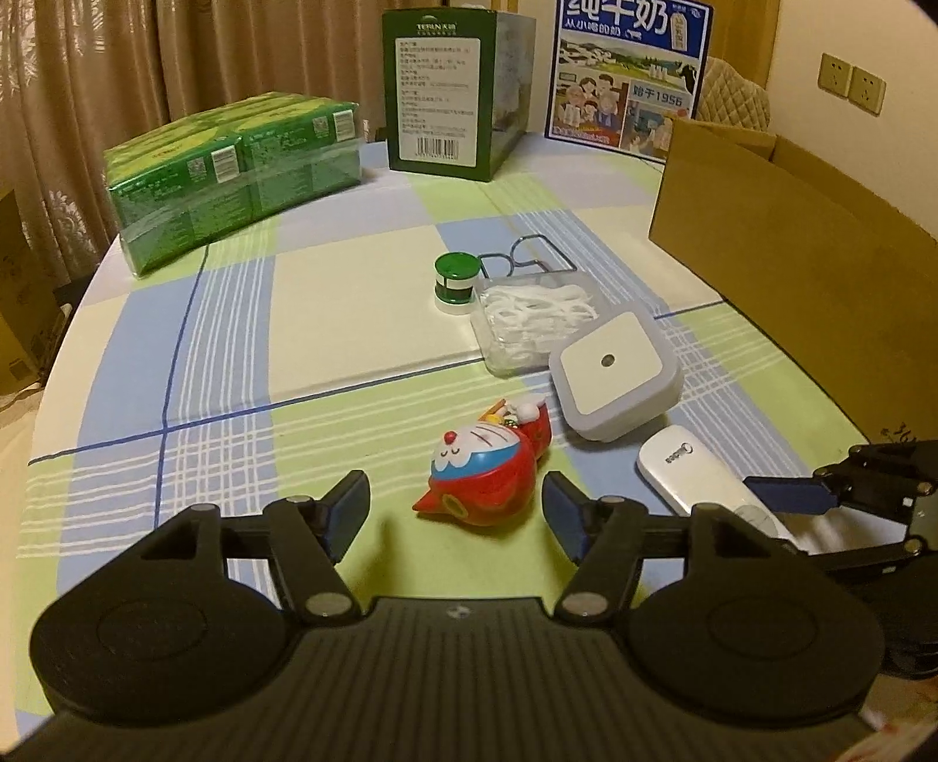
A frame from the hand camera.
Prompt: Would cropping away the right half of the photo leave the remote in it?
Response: no

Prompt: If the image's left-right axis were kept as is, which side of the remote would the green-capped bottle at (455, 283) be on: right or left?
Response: left

